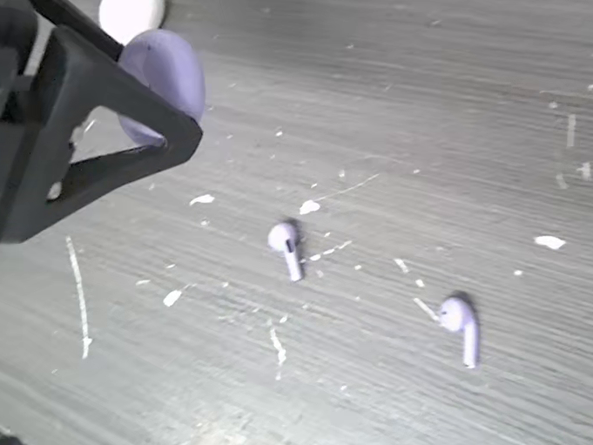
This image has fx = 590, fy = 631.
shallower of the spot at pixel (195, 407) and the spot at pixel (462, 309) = The spot at pixel (462, 309).
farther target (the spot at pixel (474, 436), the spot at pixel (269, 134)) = The spot at pixel (269, 134).
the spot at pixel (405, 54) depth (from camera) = 34.2 centimeters.
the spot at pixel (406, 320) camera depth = 32.7 centimeters.
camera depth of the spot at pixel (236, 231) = 37.3 centimeters.
